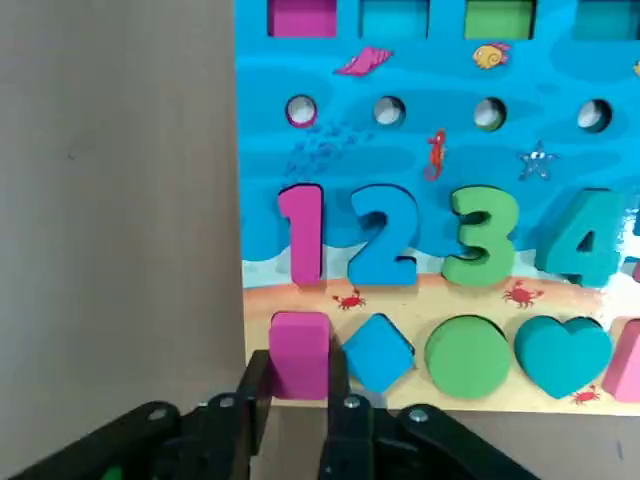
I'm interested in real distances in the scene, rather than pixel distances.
The direct distance between the point at <323, 294> and the point at <426, 207> works out to 0.054 metres.
Measured from the camera, the point at <503, 269> is 0.148 metres away.
The straight-line distance between the point at <609, 292> and the point at <576, 254> is 0.028 metres.
Looking through the camera, the point at <420, 393> is about 0.168 metres away.
The distance from the camera to the point at <426, 207> is 0.151 metres.
From the viewpoint of this photo, the point at <323, 294> is 0.160 metres away.
The distance between the lens and the point at <232, 134> is 0.152 metres.
The distance from the camera to the point at <609, 292> comes out to 0.156 metres.
